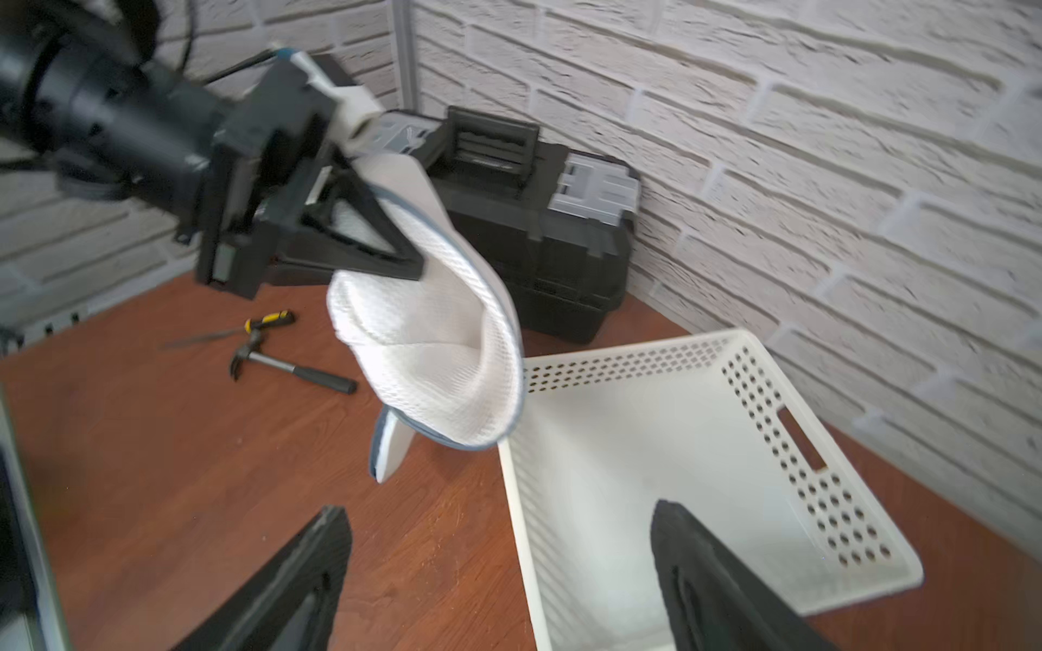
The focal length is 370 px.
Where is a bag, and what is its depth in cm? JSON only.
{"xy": [433, 343], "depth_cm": 22.3}
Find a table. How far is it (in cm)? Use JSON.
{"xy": [170, 450], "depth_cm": 40.2}
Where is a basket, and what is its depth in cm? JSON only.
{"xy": [619, 352], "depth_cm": 43.4}
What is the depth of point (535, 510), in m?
0.390
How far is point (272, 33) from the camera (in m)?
0.575
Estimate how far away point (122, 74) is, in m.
0.153
